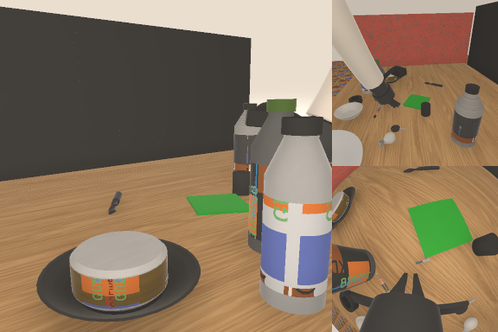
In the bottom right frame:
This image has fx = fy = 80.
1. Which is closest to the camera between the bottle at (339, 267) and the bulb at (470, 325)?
the bottle
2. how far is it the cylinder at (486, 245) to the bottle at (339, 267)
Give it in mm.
174 millimeters
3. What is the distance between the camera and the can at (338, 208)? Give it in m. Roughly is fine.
0.12 meters
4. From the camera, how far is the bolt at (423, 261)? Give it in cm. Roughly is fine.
12 centimeters
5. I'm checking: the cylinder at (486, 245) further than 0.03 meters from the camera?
yes
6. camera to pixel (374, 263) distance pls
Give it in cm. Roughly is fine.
13 centimeters
